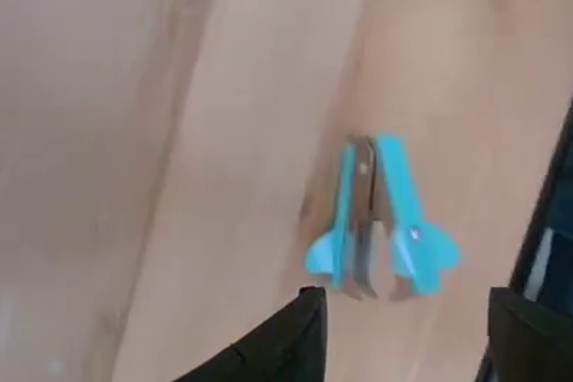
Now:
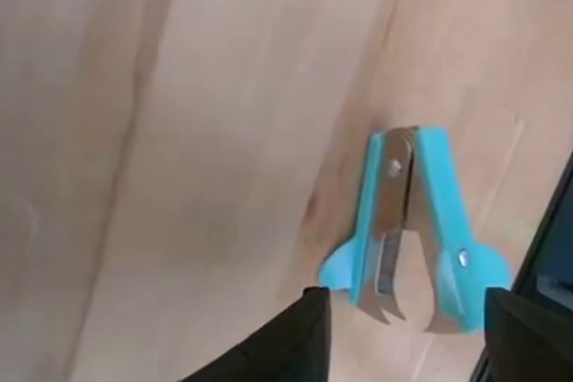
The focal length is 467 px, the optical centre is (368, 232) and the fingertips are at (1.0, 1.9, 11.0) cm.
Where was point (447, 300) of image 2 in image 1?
[405, 269]
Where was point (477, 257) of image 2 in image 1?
[428, 235]
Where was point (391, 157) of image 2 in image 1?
[360, 161]
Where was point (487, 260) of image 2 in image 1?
[437, 239]
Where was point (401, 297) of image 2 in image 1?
[373, 279]
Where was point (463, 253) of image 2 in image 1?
[415, 230]
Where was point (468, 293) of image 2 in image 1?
[422, 263]
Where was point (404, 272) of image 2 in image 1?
[374, 256]
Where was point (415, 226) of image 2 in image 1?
[379, 215]
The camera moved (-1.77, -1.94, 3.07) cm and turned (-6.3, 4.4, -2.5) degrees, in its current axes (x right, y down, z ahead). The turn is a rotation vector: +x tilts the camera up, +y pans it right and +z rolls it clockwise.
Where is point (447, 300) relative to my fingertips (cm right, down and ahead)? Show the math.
Match in image 1: (405, 269)
Lens distortion: small
Without the rotation = (405, 269) rotated by (6.3, -4.4, 2.5) degrees = (368, 218)
Disparity in y = 218 − 300 = -82 px
Pixels from centre = 218 − 232 = -14 px
Depth = (focal length × move down − pixels from centre × move ahead) / disparity = (467 × (-1.94) − (-14) × 3.07) / (-82) = (-905.98 − (-42.98)) / (-82) = -863 / (-82) = 10.5 cm
Right of the camera = (x − centre x) × depth / focal length = (447 − 368) × 10.5 / 467 = 1.8 cm
Down from the camera = (y − centre y) × depth / focal length = (300 − 232) × 10.5 / 467 = 1.5 cm
Offset = (right, down, depth) − fingertips = (1.8, 1.5, 10.5) − (1.0, 1.9, 11.0) = (0.8, -0.4, -0.5) cm
Between the fingers? yes
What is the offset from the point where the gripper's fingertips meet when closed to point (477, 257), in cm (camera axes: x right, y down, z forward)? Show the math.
Match in image 1: (428, 235)
Lens distortion: small
Without the rotation = (428, 235) rotated by (6.3, -4.4, 2.5) degrees = (393, 185)
Disparity in x = 393 − 477 = -84 px
Pixels from centre = 393 − 368 = 25 px
Depth = (focal length × move right − pixels from centre × move ahead) / disparity = (467 × (-1.77) − 25 × 3.07) / (-84) = (-826.59 − 76.75) / (-84) = -903.34 / (-84) = 10.8 cm
Right of the camera = (x − centre x) × depth / focal length = (477 − 368) × 10.8 / 467 = 2.5 cm
Down from the camera = (y − centre y) × depth / focal length = (257 − 232) × 10.8 / 467 = 0.6 cm
Offset = (right, down, depth) − fingertips = (2.5, 0.6, 10.8) − (1.0, 1.9, 11.0) = (1.5, -1.3, -0.2) cm
Between the fingers? maybe
